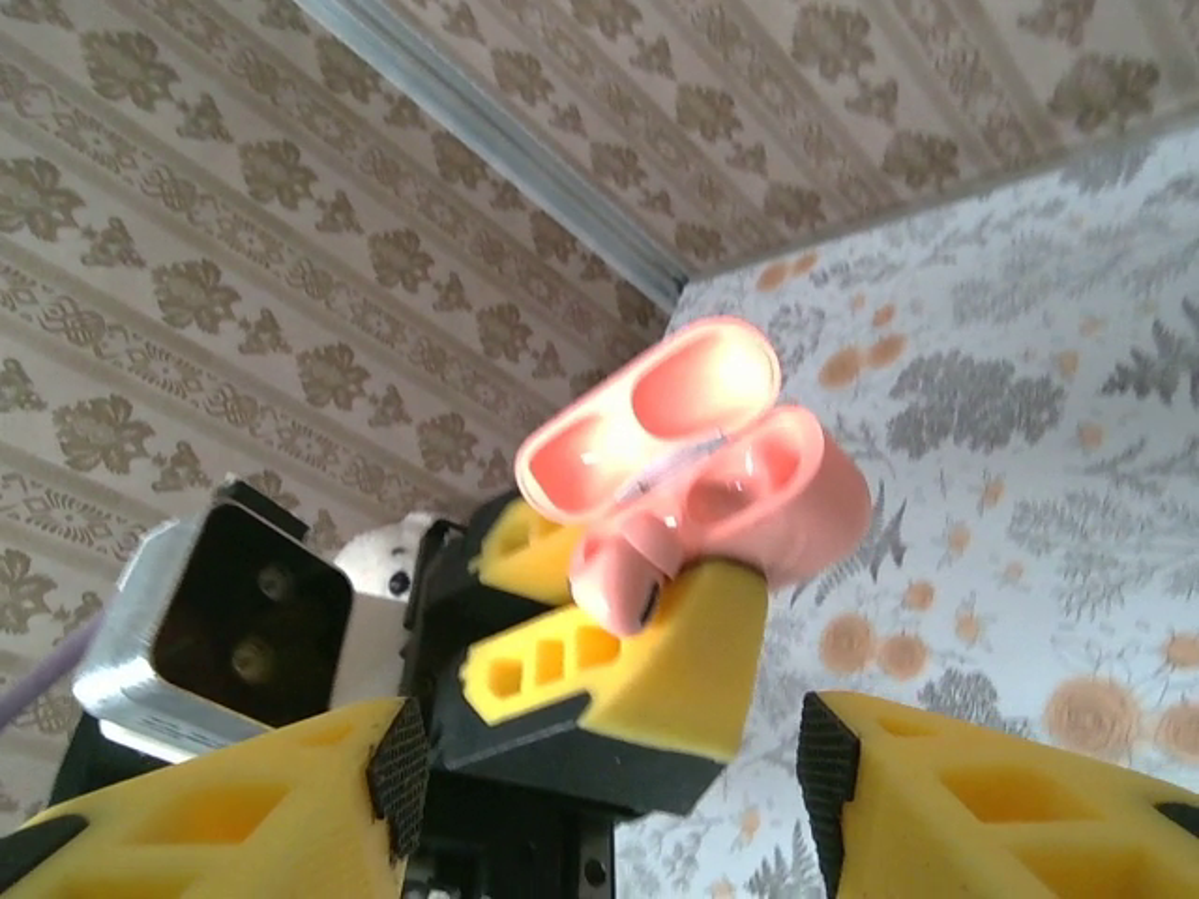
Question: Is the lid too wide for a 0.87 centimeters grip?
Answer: yes

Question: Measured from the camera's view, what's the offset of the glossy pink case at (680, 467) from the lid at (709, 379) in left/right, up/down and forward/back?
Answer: left by 0.5 centimeters / down by 1.7 centimeters / forward by 0.6 centimeters

